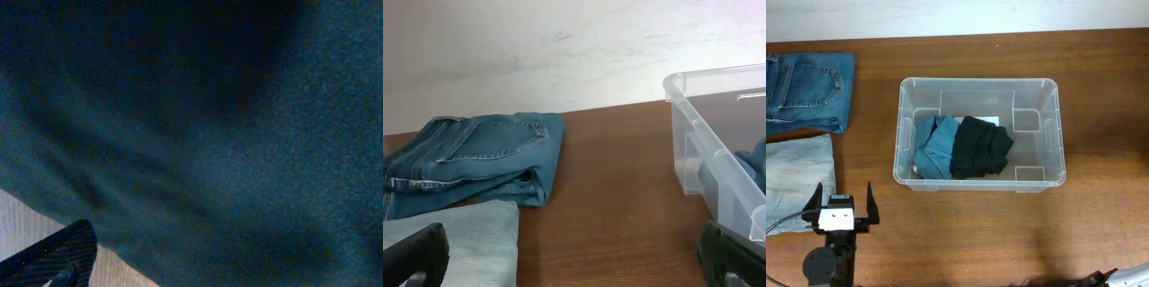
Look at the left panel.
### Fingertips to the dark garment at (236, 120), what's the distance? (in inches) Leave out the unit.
1.6

